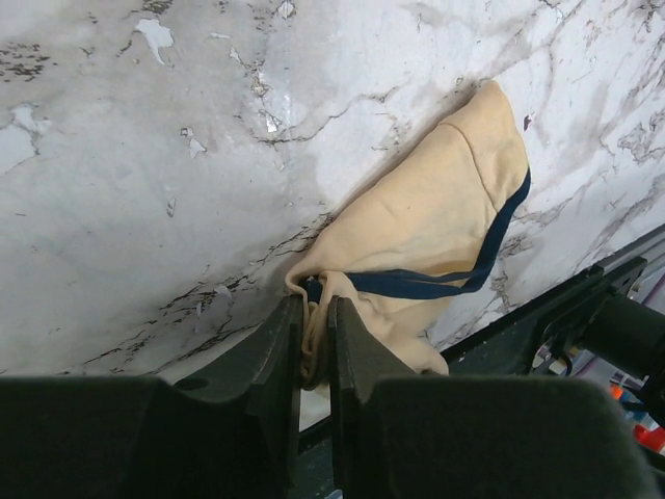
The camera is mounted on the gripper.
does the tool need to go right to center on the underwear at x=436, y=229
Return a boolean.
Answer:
True
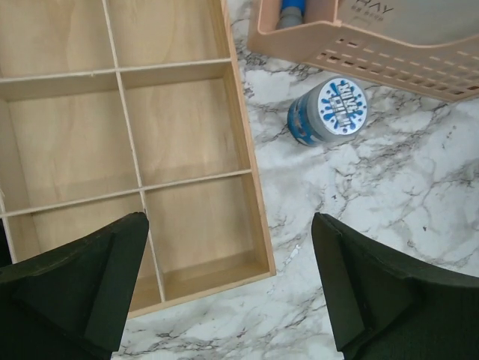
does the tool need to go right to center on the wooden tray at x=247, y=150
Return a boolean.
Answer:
True
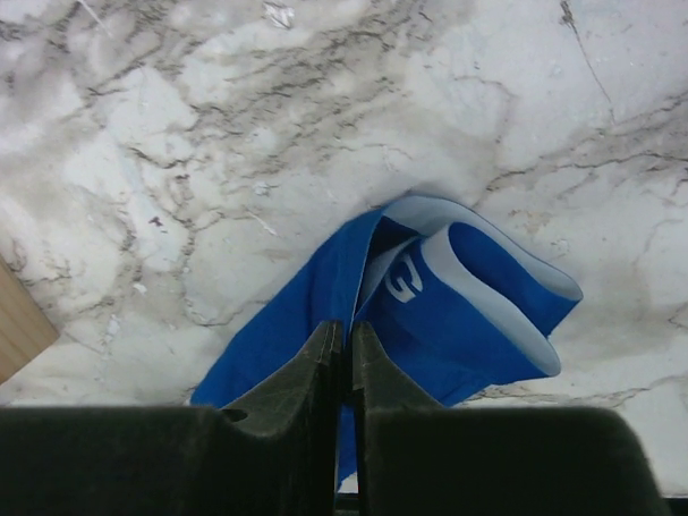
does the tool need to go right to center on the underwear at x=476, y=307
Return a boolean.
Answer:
True
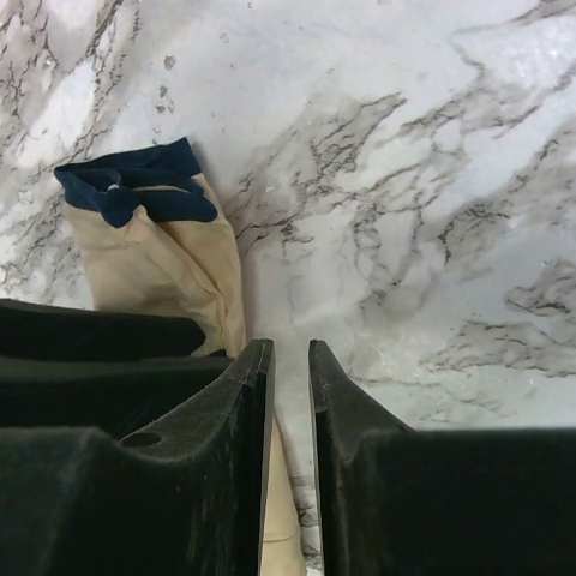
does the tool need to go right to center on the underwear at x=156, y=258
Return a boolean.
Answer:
False
